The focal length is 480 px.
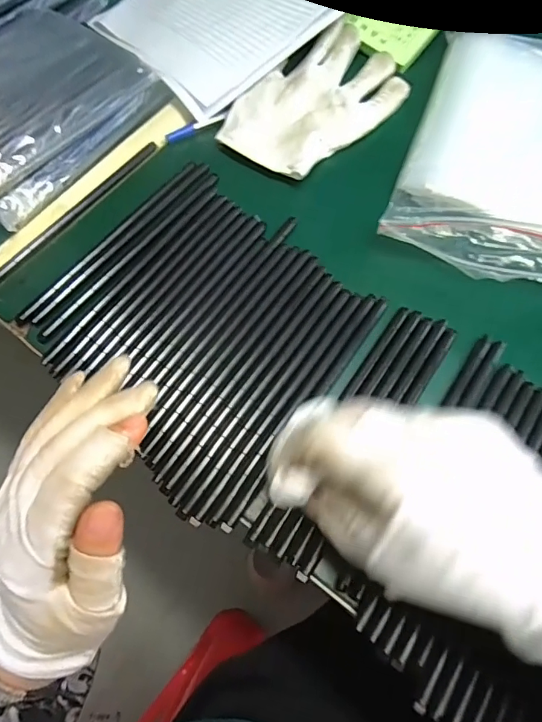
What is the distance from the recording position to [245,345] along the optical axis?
0.301 metres

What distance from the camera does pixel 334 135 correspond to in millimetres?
373

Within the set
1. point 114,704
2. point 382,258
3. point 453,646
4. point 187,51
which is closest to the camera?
point 453,646

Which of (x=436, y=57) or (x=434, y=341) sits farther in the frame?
(x=436, y=57)

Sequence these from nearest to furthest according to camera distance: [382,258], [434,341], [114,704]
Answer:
1. [434,341]
2. [382,258]
3. [114,704]

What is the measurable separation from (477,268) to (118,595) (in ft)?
0.933

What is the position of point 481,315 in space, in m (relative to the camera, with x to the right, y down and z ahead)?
(0.138, -0.030, 0.313)

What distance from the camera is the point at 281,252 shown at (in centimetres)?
33.4

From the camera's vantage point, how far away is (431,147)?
1.174 feet

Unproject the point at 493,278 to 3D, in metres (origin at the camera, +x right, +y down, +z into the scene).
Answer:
(0.148, -0.055, 0.317)

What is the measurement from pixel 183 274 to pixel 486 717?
295 mm

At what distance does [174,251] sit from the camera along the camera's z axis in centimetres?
33.8

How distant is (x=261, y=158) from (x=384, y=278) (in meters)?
0.137

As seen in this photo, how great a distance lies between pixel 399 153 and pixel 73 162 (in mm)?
252

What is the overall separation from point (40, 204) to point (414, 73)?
0.330 metres

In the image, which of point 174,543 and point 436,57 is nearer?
point 436,57

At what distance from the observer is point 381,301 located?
12.34 inches

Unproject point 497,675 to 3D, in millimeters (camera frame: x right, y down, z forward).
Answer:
(106, 147, 223)

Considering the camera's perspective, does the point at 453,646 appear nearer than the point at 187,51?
Yes

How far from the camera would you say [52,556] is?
0.192 meters

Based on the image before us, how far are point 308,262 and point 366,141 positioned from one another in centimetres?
12.8

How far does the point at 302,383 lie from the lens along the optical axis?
289 mm

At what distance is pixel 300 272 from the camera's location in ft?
1.068
